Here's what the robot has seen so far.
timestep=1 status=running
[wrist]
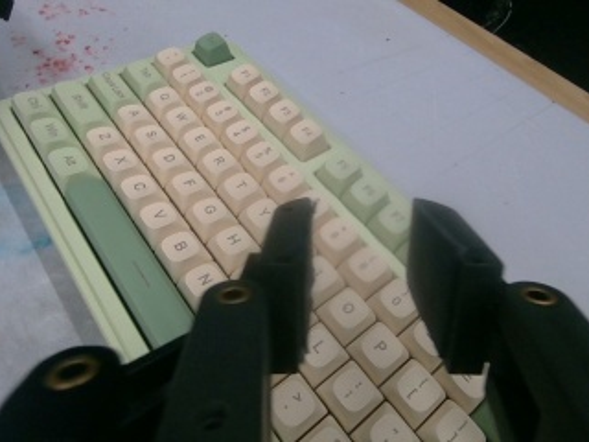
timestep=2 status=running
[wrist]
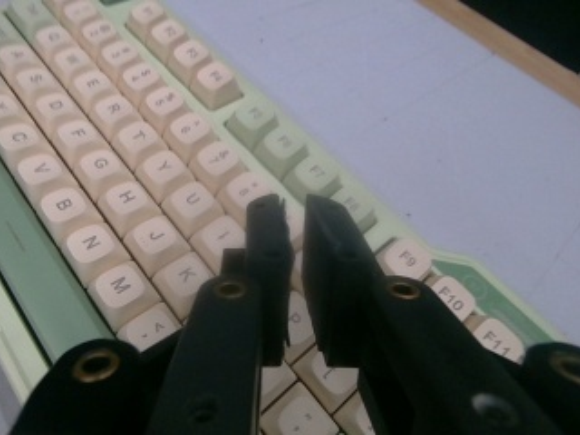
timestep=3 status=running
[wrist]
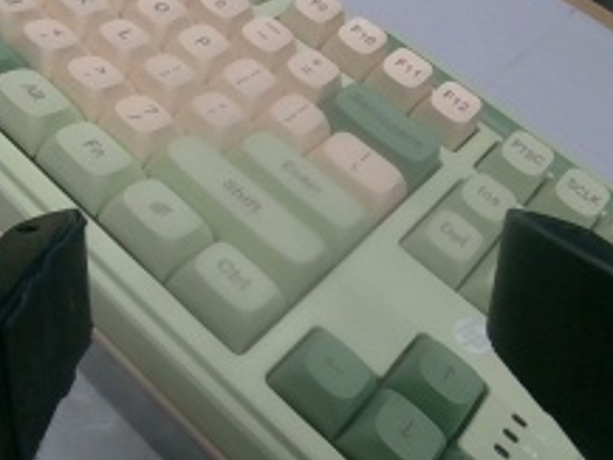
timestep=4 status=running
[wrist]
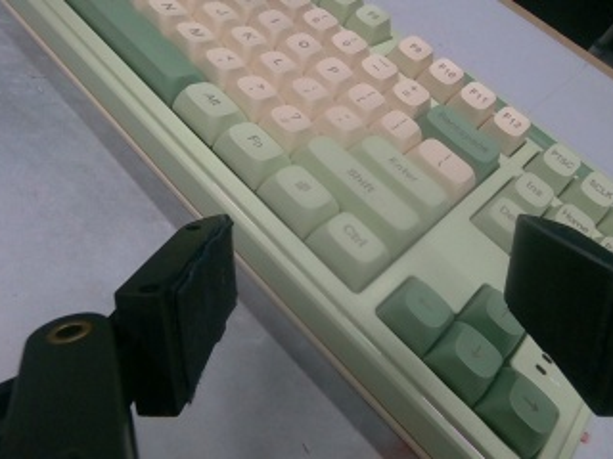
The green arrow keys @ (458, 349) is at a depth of 11cm.
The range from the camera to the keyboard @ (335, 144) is 15cm.
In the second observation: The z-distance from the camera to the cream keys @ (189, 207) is 14cm.
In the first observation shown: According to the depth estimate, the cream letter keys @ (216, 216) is 18cm from the camera.
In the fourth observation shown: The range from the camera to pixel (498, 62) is 30cm.
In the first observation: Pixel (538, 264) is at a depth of 22cm.
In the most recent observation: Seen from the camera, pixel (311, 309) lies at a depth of 12cm.
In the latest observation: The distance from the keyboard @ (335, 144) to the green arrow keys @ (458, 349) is 8cm.
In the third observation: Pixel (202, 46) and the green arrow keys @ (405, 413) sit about 12cm from each other.
